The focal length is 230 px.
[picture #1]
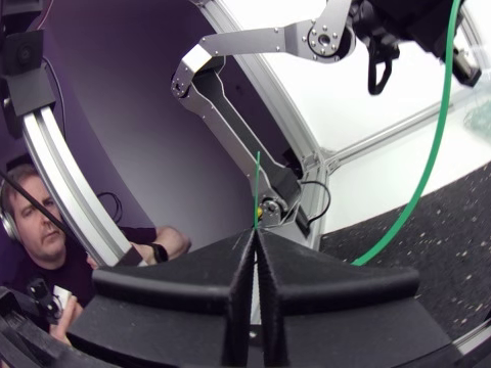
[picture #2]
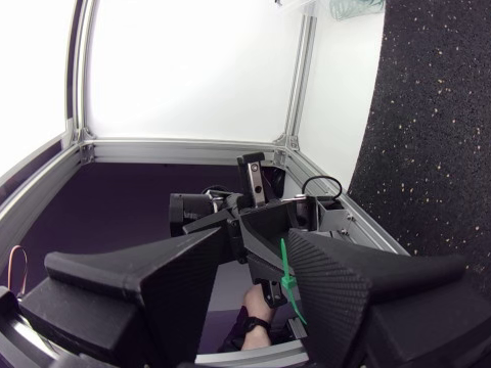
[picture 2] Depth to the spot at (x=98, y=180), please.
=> The spot at (x=98, y=180) sits about 2.51 m away.
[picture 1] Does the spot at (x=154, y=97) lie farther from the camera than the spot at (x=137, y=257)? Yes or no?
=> yes
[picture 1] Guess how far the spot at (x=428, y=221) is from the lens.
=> It's roughly 0.28 m from the lens.
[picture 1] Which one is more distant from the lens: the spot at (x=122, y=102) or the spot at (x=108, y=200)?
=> The spot at (x=122, y=102), it's more distant.
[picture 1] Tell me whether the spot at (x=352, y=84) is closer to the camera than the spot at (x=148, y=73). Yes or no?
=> yes
